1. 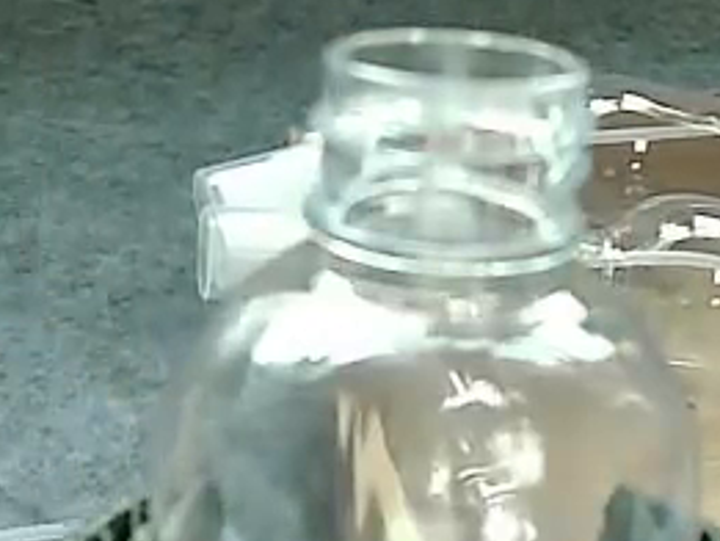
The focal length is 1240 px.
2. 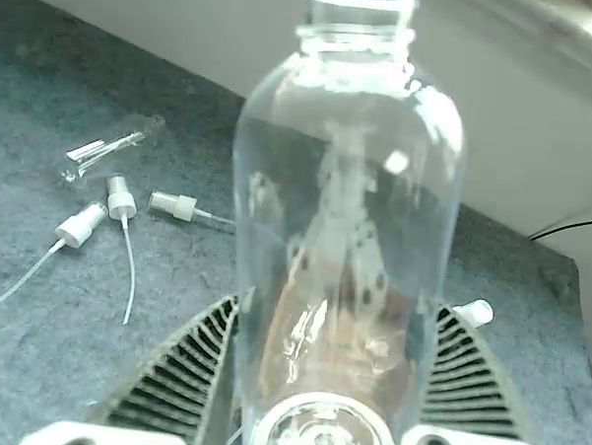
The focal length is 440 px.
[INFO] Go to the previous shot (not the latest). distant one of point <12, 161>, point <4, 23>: point <4, 23>
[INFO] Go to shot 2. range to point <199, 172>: 48.0cm
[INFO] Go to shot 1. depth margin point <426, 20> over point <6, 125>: 5.7cm
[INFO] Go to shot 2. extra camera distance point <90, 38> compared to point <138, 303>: 13.6cm
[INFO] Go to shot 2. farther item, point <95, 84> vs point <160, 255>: point <95, 84>
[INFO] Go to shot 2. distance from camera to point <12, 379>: 32.0cm
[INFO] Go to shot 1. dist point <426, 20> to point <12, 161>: 15.0cm
